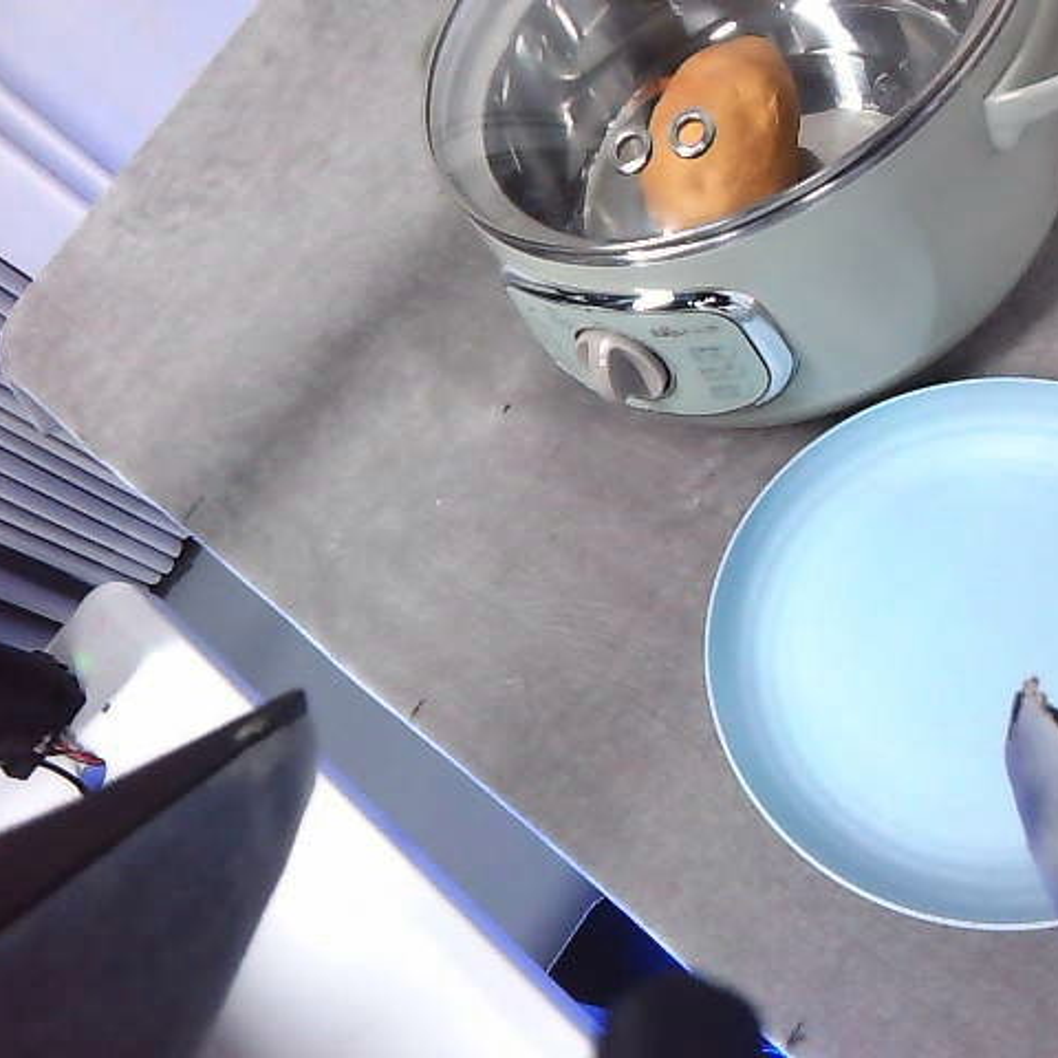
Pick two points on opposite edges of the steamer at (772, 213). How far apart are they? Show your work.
Actual size: about 22.9 cm
Edge pixels: (468, 213), (1056, 213)
Size in pixels = 1056 - 468 = 588 px
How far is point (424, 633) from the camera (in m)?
0.48
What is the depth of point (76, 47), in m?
1.22
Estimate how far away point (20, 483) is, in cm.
143.1
